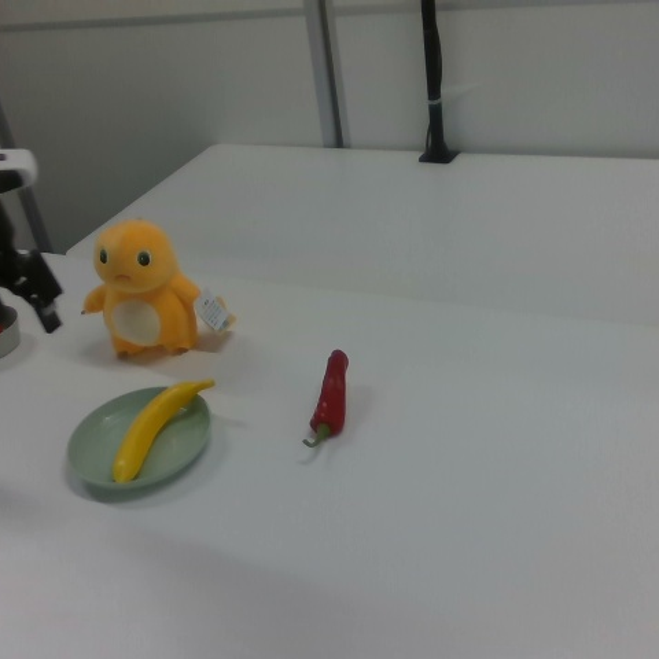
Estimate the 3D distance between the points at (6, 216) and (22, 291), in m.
0.086
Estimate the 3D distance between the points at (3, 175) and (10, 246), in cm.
8.7
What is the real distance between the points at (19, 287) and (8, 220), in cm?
7.6
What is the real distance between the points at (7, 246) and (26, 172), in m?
0.091
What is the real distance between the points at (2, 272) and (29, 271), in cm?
4.7
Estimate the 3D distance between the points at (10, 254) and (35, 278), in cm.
4.1
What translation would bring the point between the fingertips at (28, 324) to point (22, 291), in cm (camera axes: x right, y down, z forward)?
1.6, -3.7, -6.4
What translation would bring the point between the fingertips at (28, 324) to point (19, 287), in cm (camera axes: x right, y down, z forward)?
1.3, -4.2, -6.4
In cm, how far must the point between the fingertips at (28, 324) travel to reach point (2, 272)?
8.8
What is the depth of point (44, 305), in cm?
93.8
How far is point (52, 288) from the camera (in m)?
0.944
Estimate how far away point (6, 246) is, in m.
0.923
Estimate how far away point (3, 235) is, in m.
0.918
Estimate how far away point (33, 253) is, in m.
0.922
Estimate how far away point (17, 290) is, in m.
0.939
